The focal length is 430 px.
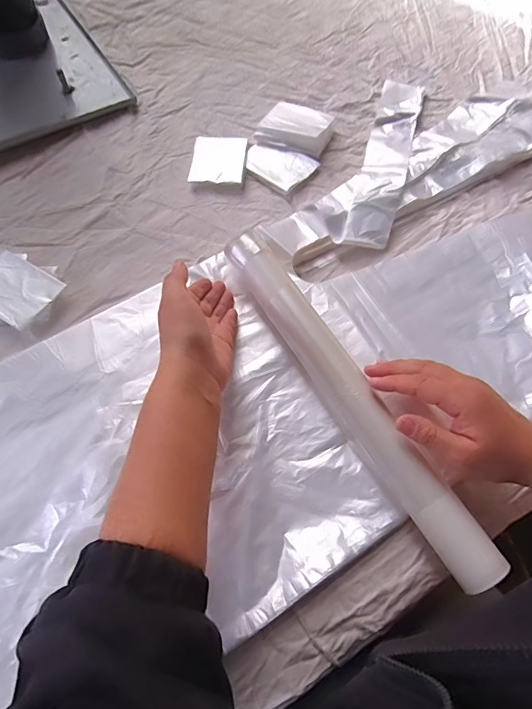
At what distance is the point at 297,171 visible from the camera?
0.511 meters

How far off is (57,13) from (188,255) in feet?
1.542

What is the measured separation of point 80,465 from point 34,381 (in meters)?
0.091

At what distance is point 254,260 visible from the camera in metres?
0.421

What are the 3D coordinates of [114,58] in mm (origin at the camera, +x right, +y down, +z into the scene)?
(-210, -412, 601)

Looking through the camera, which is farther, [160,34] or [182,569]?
[160,34]

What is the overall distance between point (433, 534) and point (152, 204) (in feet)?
1.442

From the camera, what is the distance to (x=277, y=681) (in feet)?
1.056

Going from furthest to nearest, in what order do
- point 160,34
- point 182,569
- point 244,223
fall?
point 160,34
point 244,223
point 182,569

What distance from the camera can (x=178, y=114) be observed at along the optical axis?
1.837 feet

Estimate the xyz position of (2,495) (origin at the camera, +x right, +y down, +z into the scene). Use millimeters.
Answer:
(-220, 117, 359)

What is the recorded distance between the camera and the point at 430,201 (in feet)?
1.621

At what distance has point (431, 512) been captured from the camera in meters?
0.333

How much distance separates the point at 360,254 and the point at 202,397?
0.878 ft

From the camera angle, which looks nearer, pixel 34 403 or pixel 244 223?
pixel 34 403

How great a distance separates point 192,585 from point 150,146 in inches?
19.54

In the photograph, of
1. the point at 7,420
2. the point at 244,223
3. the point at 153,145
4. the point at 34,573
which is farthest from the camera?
the point at 153,145

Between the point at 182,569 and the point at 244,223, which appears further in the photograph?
the point at 244,223

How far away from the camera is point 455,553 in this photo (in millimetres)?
323

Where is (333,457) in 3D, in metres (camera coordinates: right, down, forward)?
(0.060, 0.090, 0.378)

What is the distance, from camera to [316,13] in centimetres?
65.0

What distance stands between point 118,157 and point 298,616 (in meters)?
0.525

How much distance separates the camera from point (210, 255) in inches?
18.55
